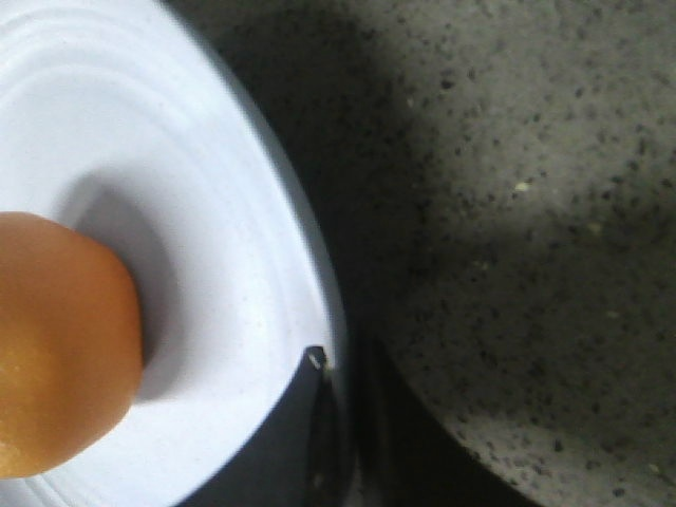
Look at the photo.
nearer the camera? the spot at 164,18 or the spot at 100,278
spot at 164,18
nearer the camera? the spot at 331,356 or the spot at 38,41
spot at 331,356
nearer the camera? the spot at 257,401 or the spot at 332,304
spot at 332,304
